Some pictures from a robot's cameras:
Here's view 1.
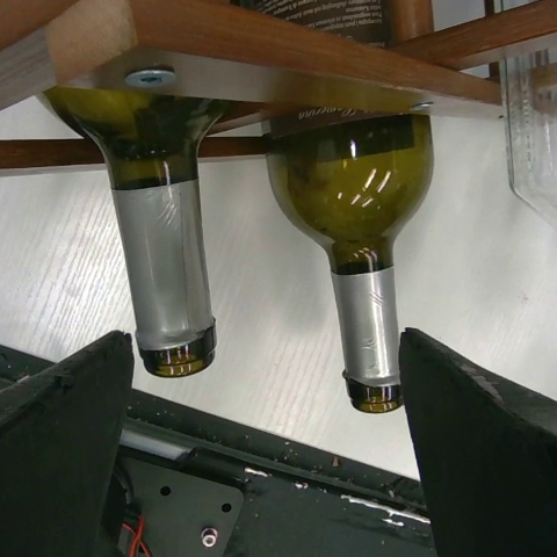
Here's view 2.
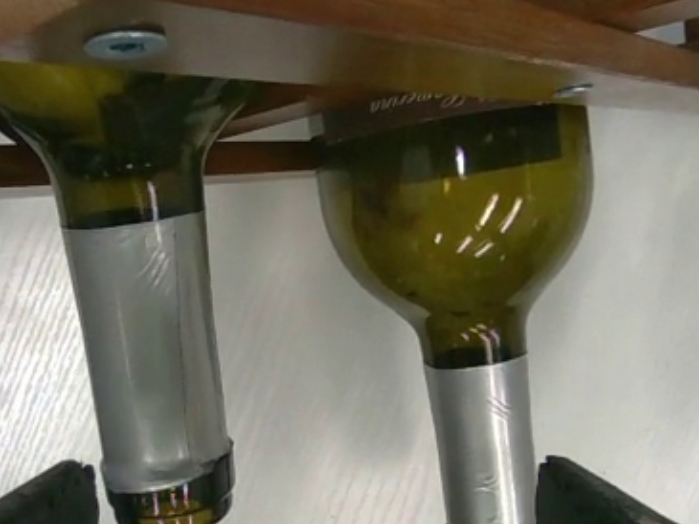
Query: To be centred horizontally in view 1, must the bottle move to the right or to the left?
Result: Right
